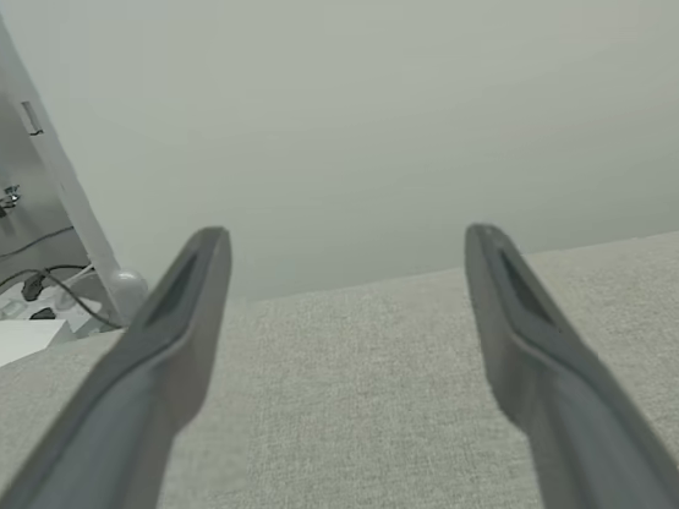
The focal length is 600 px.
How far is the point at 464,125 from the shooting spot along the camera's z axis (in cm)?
55.2

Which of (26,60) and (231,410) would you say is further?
(26,60)

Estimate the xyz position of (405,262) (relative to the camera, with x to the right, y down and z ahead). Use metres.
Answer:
(0.071, 0.008, 0.651)

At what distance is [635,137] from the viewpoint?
1.824 ft

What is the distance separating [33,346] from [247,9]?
1.611 feet

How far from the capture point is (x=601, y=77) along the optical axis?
1.710ft

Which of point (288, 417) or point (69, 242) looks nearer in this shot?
point (288, 417)

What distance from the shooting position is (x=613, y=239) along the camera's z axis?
624mm

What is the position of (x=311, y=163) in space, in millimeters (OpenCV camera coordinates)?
(-27, -90, 580)

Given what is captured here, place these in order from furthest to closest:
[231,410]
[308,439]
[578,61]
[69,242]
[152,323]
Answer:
[69,242], [578,61], [231,410], [308,439], [152,323]

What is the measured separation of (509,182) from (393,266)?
0.152m

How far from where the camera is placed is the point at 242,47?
50.7cm

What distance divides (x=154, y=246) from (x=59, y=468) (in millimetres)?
609

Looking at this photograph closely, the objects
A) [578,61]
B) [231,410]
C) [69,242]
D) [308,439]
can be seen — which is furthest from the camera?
[69,242]

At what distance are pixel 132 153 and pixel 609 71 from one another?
0.449 metres

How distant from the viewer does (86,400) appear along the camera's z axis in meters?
0.071

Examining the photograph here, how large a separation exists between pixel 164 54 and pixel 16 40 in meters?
0.132

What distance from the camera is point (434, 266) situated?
652 millimetres

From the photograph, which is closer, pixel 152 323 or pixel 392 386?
pixel 152 323

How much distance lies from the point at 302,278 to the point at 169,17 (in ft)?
1.009

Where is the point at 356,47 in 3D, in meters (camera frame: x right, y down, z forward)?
(0.015, -0.180, 0.506)

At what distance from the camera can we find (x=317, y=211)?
61.3 cm

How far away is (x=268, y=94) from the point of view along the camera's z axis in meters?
0.535
